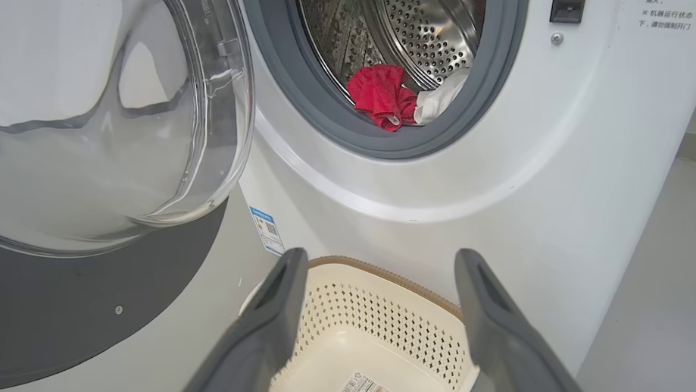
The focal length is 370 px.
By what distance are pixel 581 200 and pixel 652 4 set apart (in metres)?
0.158

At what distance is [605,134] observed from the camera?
0.892 feet

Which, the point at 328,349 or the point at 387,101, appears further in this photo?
the point at 328,349

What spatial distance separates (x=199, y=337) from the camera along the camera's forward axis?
0.652 m

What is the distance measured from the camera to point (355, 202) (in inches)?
20.58

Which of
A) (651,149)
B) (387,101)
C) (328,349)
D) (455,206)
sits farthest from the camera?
(328,349)

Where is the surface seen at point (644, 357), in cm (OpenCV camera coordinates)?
(42.9, 23.4, 49.6)

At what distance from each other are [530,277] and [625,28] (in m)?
0.257

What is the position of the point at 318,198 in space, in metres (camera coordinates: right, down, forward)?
(-0.044, 0.004, 0.560)

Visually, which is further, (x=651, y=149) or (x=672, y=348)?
(x=672, y=348)

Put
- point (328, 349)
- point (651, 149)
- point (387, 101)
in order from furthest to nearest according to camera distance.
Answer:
point (328, 349) → point (387, 101) → point (651, 149)

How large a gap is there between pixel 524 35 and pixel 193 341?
66.4cm

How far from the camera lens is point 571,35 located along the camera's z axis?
267 millimetres

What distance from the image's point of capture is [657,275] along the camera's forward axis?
1.984 feet

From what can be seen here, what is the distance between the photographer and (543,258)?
14.50 inches

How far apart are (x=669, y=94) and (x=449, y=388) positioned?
425 millimetres

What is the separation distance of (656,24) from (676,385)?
501mm

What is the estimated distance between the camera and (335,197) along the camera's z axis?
537mm

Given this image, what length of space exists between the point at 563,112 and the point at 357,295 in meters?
0.396

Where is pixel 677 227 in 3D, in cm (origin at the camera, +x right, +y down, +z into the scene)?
(65.6, 6.2, 68.2)

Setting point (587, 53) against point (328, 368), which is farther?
point (328, 368)

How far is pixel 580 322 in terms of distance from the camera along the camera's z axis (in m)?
0.382

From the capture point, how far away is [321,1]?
0.566 m
